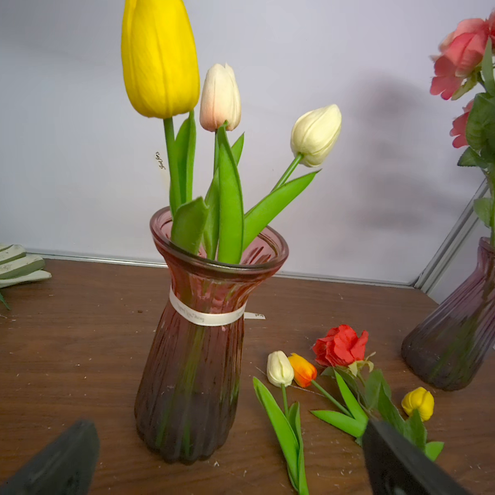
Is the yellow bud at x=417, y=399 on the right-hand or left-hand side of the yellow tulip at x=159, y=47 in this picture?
Right

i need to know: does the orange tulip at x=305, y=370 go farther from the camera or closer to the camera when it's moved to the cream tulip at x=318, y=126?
Closer

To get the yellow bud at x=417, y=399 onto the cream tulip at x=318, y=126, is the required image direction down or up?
Up

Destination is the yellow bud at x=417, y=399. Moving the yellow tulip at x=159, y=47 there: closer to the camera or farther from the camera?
Farther

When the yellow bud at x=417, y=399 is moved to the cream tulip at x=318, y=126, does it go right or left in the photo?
Left

